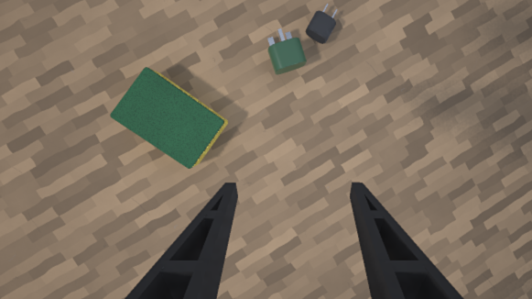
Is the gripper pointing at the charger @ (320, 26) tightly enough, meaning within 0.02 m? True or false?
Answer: False.
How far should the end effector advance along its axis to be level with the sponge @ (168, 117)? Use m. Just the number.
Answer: 0.167
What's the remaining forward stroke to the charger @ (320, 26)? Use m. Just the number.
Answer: 0.241
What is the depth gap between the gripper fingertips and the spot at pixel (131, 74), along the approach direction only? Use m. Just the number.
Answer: 0.216
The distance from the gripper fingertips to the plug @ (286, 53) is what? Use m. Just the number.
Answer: 0.212
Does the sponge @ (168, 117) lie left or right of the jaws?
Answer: left
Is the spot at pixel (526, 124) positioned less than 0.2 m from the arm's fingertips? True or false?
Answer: False.
